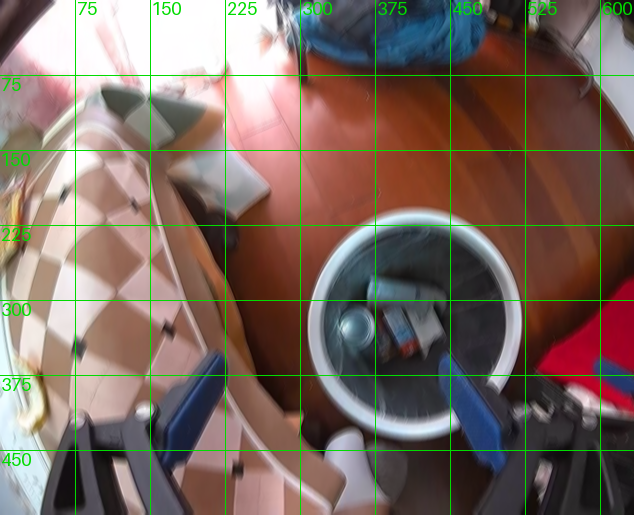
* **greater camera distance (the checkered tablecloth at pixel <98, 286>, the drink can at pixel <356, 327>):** the drink can
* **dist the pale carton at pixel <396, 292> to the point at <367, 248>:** 17.1 cm
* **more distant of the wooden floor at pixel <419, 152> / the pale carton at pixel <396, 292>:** the wooden floor
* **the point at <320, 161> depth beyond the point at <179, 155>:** 26.4 cm
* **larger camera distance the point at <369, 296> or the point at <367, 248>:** the point at <369, 296>
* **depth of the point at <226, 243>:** 56.1 cm
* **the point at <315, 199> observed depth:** 59.4 cm
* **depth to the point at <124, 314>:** 14.5 cm
